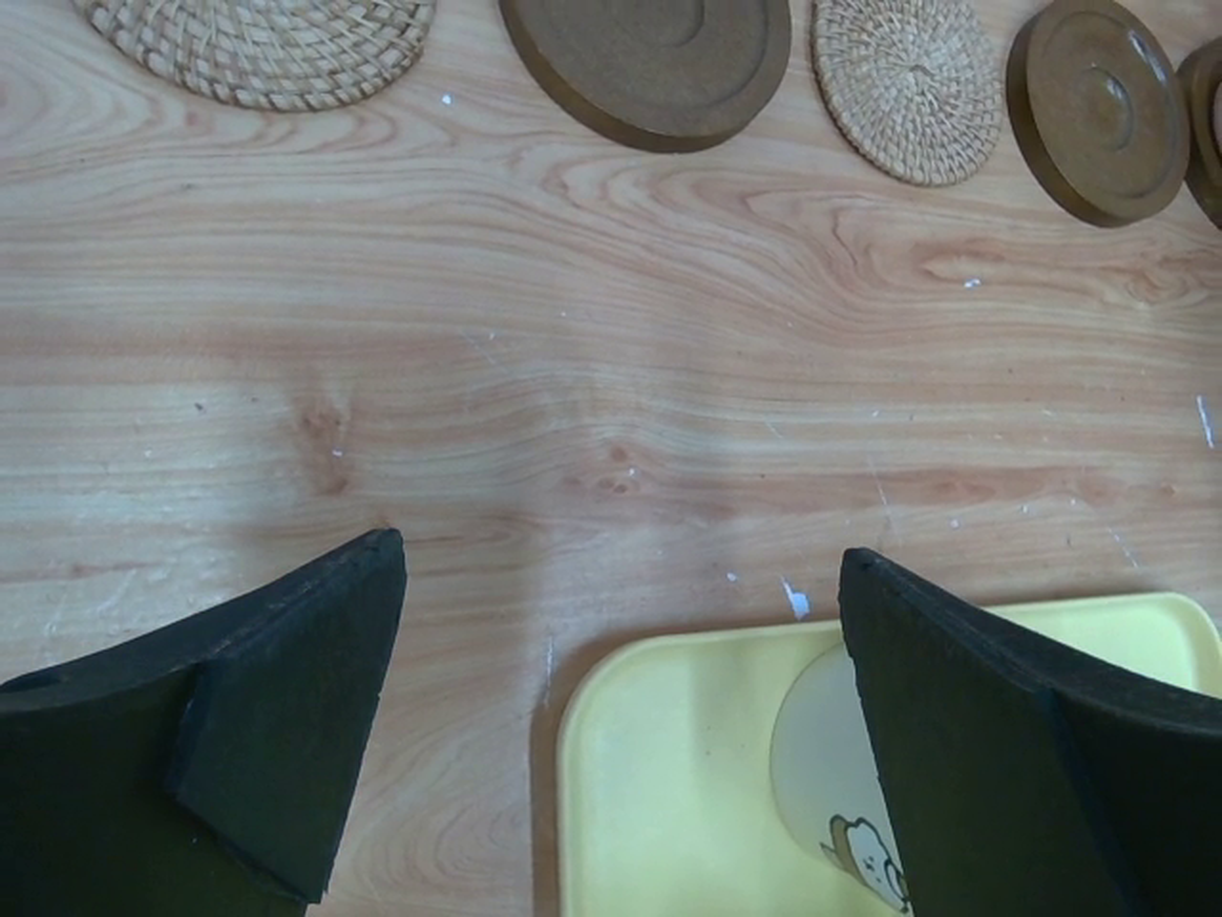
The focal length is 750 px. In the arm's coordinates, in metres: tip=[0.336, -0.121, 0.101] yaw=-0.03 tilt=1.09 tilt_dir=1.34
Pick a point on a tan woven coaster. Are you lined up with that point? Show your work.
Tan woven coaster: at (287, 56)
Spot straight below the gripper: (519, 570)
Gap right in the image ~ -0.080 m
Gap up in the image ~ 0.147 m
Image right, in the arm's axes = (cos(yaw), sin(yaw)) = (cos(-0.03), sin(-0.03)) = (1.000, -0.030)
Image up, in the arm's axes = (-sin(yaw), cos(yaw)) = (0.030, 1.000)
Move = gap right * image right + gap up * image up = -0.080 * (1.000, -0.030) + 0.147 * (0.030, 1.000) = (-0.076, 0.149) m
Goal = tip + move = (0.336, -0.121) + (-0.076, 0.149) = (0.260, 0.028) m
Length of the move = sqrt((-0.076)**2 + 0.149**2) = 0.167 m
Lined up (within 0.02 m)? 0.167 >= 0.02, so no
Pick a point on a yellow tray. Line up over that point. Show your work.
Yellow tray: at (673, 831)
Spot straight below the gripper: (519, 570)
Gap right in the image ~ 0.053 m
Gap up in the image ~ -0.082 m
Image right, in the arm's axes = (cos(yaw), sin(yaw)) = (cos(-0.03), sin(-0.03)) = (1.000, -0.030)
Image up, in the arm's axes = (-sin(yaw), cos(yaw)) = (0.030, 1.000)
Move = gap right * image right + gap up * image up = 0.053 * (1.000, -0.030) + (-0.082) * (0.030, 1.000) = (0.051, -0.084) m
Goal = tip + move = (0.336, -0.121) + (0.051, -0.084) = (0.387, -0.205) m
Length of the move = sqrt(0.051**2 + (-0.084)**2) = 0.098 m
Lined up already (within 0.02 m)? 0.098 >= 0.02, so no
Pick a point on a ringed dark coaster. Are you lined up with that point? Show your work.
Ringed dark coaster: at (669, 77)
Spot straight below the gripper: (519, 570)
Gap right in the image ~ 0.041 m
Gap up in the image ~ 0.171 m
Image right, in the arm's axes = (cos(yaw), sin(yaw)) = (cos(-0.03), sin(-0.03)) = (1.000, -0.030)
Image up, in the arm's axes = (-sin(yaw), cos(yaw)) = (0.030, 1.000)
Move = gap right * image right + gap up * image up = 0.041 * (1.000, -0.030) + 0.171 * (0.030, 1.000) = (0.046, 0.170) m
Goal = tip + move = (0.336, -0.121) + (0.046, 0.170) = (0.382, 0.049) m
Length of the move = sqrt(0.046**2 + 0.170**2) = 0.176 m
Lined up (within 0.02 m)? 0.176 >= 0.02, so no
